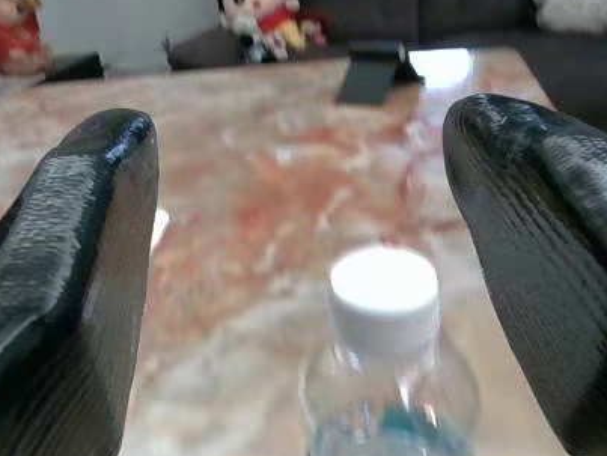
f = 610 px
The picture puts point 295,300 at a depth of 431 millimeters.
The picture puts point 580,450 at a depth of 73 millimeters.
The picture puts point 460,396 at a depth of 190 millimeters.
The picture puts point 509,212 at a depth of 79 millimeters.
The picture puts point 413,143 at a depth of 638 millimeters.
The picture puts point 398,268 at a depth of 181 millimeters.
